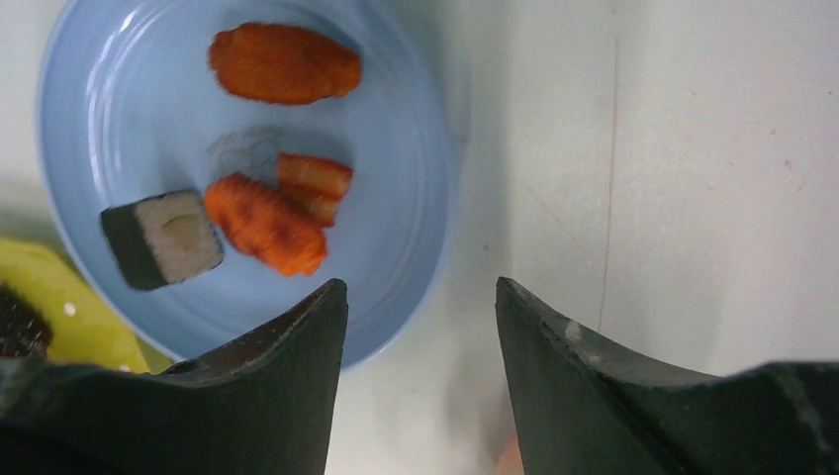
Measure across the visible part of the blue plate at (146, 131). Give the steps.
Physical size ≈ 19.6 cm
Opposite edges: (46, 183), (454, 183)
Apparent size = 454 − 46 = 408 px
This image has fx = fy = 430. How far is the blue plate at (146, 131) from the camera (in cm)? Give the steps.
Distance = focal length × physical size / apparent size = 430 × 19.6 / 408 = 20.7 cm
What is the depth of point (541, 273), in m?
0.199
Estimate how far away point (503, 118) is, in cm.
18.4
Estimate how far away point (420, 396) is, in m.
0.230
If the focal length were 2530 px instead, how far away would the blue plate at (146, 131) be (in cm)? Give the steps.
Distance = focal length × physical size / apparent size = 2530 × 19.6 / 408 = 121.5 cm
